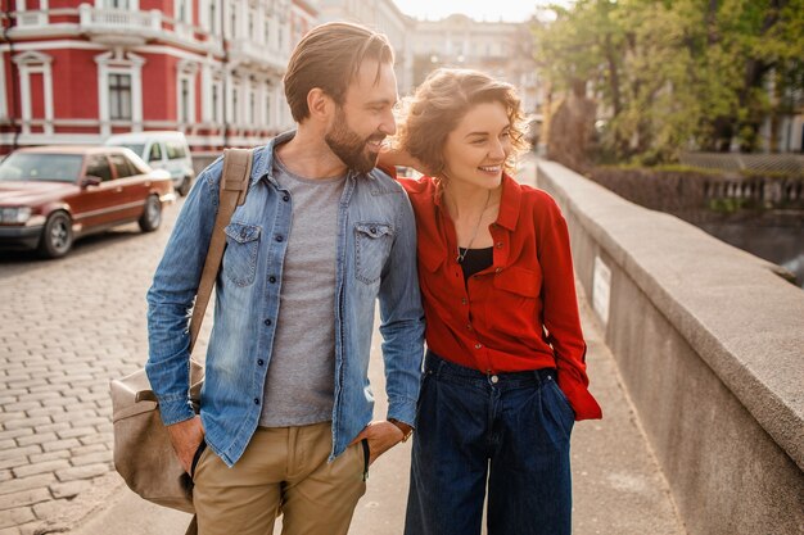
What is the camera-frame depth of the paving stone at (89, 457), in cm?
452.0
